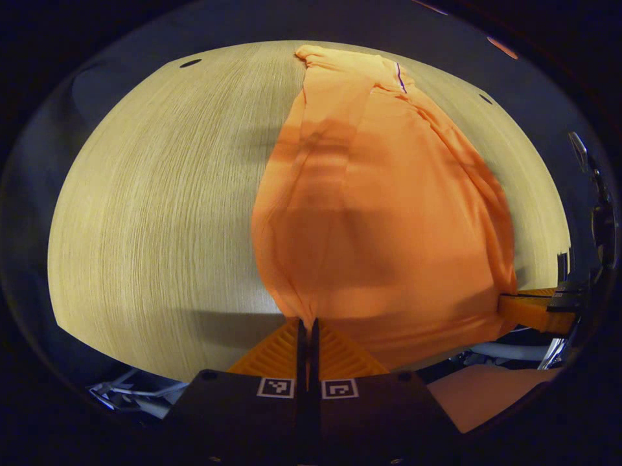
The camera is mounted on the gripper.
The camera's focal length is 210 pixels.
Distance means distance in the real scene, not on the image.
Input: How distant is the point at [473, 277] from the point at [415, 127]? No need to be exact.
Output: roughly 21cm
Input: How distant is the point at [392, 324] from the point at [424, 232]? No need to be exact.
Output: roughly 10cm
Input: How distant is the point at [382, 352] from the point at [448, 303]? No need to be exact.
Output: roughly 8cm
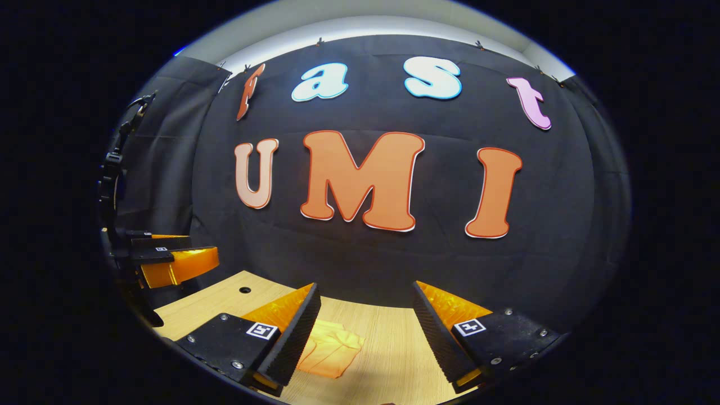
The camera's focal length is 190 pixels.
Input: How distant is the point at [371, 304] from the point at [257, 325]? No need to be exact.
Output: roughly 66cm
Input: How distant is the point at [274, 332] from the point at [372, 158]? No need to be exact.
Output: roughly 49cm
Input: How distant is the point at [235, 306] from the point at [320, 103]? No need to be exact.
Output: roughly 86cm
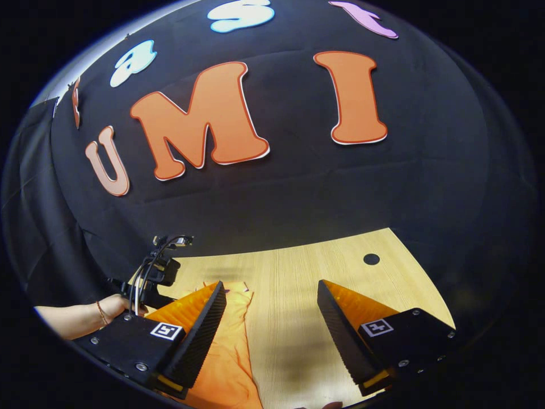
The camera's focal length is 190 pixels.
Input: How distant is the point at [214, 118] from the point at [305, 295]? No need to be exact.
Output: roughly 57cm
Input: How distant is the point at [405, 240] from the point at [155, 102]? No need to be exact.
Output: roughly 103cm
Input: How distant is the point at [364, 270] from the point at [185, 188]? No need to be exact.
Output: roughly 61cm
